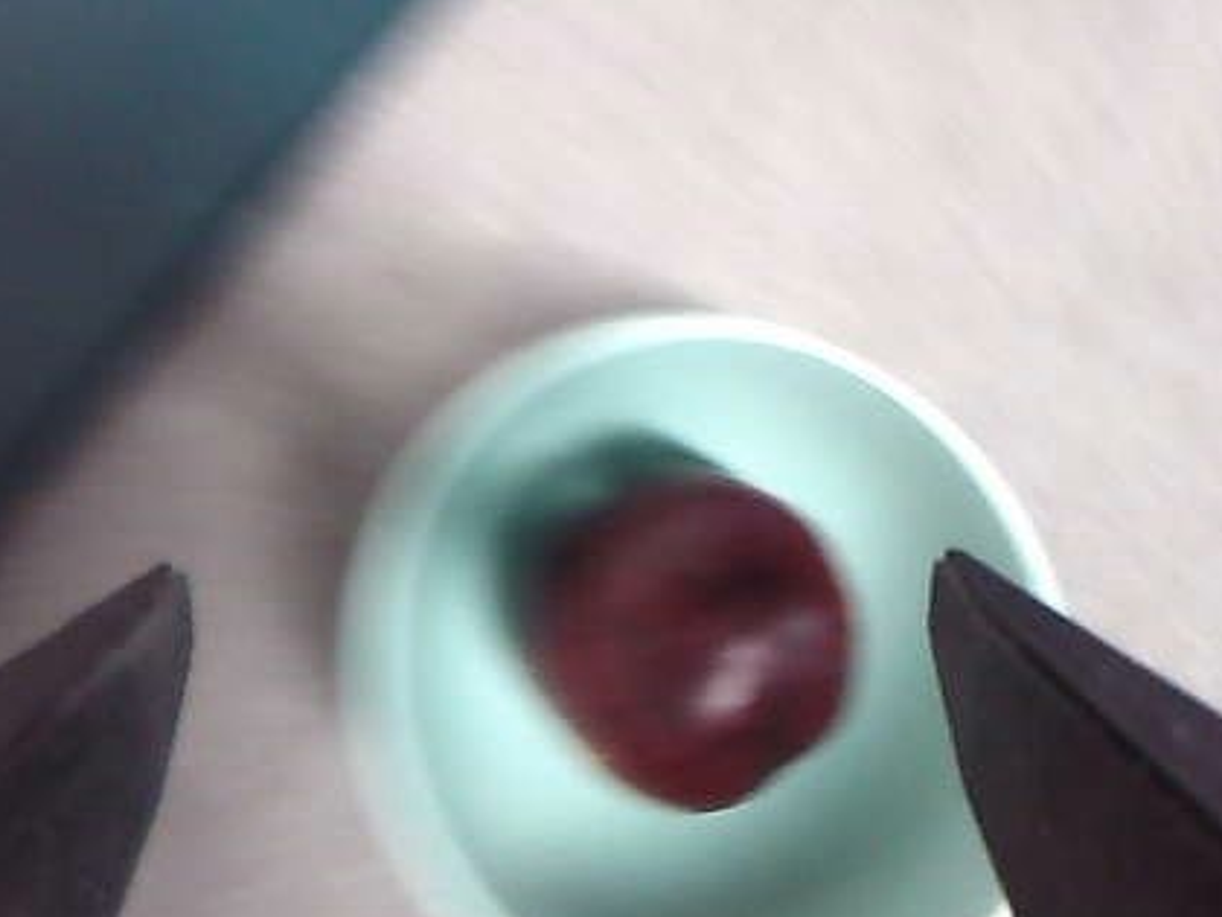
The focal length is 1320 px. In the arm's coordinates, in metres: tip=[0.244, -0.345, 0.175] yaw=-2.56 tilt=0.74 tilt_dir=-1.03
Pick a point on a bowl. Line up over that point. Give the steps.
Bowl: at (597, 874)
Spot straight below the gripper: (545, 703)
Error right in the image ≈ 0.010 m
Error up in the image ≈ -0.030 m
Image right, in the arm's axes = (cos(yaw), sin(yaw)) = (cos(-2.56), sin(-2.56)) = (-0.836, -0.549)
Image up, in the arm's axes = (-sin(yaw), cos(yaw)) = (0.549, -0.836)
Move = error right × image right + error up × image up = 0.010 × (-0.836, -0.549) + (-0.030) × (0.549, -0.836) = (-0.025, 0.020) m
New position = tip + move = (0.244, -0.345) + (-0.025, 0.020) = (0.219, -0.325) m
Length of the move = √((-0.025)² + 0.020²) = 0.032 m
Already lined up (within 0.02 m)? 0.032 ≥ 0.02, so no
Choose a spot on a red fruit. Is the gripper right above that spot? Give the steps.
Red fruit: at (691, 612)
Spot straight below the gripper: (545, 703)
Error right in the image ≈ 0.024 m
Error up in the image ≈ 0.013 m
Image right, in the arm's axes = (cos(yaw), sin(yaw)) = (cos(-2.56), sin(-2.56)) = (-0.836, -0.549)
Image up, in the arm's axes = (-sin(yaw), cos(yaw)) = (0.549, -0.836)
Move = error right × image right + error up × image up = 0.024 × (-0.836, -0.549) + 0.013 × (0.549, -0.836) = (-0.013, -0.024) m
New position = tip + move = (0.244, -0.345) + (-0.013, -0.024) = (0.231, -0.369) m
Length of the move = √((-0.013)² + (-0.024)²) = 0.027 m
Lined up (within 0.02 m)? 0.027 ≥ 0.02, so no
